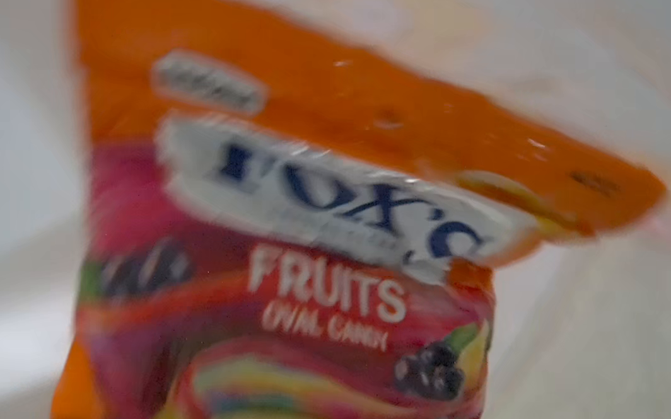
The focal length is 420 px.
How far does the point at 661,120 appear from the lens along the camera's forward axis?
0.272 m

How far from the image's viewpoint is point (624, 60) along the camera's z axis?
0.271 m

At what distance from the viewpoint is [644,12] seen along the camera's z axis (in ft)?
0.916

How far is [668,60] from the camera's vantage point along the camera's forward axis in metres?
0.278

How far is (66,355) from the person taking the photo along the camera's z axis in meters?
0.139

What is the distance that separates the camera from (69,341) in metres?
0.136
